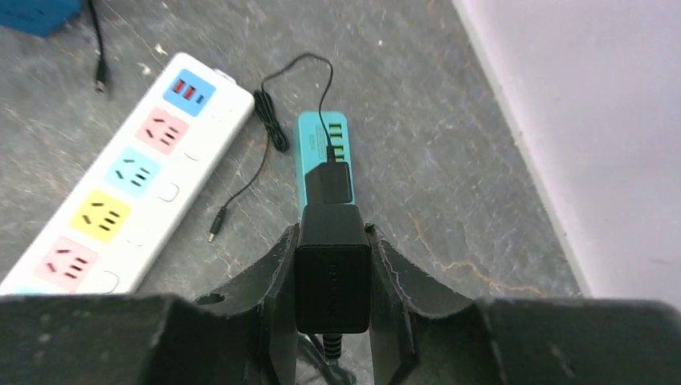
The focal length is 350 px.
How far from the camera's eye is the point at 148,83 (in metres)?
0.322

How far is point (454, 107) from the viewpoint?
0.420 metres

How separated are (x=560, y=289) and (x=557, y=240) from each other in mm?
63

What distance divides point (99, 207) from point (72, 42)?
15.7cm

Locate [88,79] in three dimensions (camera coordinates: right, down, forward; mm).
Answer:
(-224, -102, 308)

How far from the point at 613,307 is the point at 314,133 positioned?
12.23 inches

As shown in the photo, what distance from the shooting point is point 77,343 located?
0.103 feet

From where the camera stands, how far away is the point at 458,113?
42.1 centimetres

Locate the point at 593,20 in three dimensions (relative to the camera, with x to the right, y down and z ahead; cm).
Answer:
(25.4, -17.3, 34.3)

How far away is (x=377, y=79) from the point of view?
39.4cm

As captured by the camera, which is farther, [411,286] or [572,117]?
[572,117]

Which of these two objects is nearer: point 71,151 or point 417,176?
point 71,151

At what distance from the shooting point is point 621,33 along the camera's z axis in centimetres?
32.7

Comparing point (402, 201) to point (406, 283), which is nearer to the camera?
point (406, 283)

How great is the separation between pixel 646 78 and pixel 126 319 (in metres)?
0.444

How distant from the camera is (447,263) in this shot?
1.292 ft

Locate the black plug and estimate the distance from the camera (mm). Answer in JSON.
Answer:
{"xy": [332, 277], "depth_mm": 121}

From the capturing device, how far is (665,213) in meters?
0.357
